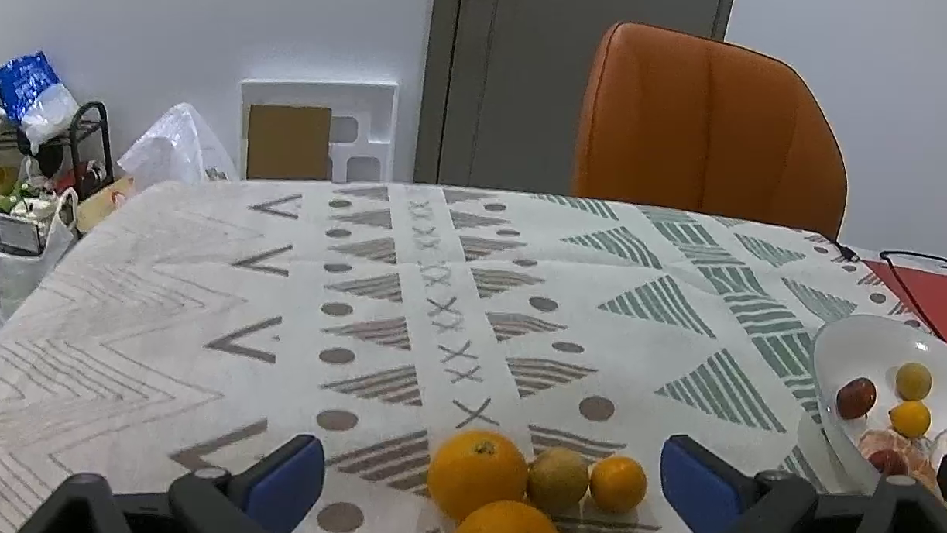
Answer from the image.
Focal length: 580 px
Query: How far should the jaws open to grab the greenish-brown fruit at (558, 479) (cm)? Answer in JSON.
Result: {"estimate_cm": 2.6}
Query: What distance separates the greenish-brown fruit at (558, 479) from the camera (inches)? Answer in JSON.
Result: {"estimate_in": 9.0}
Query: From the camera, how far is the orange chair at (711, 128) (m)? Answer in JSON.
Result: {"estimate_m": 0.790}
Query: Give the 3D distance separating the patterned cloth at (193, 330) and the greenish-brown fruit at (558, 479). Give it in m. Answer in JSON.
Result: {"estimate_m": 0.213}
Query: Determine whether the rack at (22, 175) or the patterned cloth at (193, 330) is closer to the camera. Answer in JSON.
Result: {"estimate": "patterned cloth"}
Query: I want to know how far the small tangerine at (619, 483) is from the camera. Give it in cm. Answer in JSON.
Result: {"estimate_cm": 23.3}
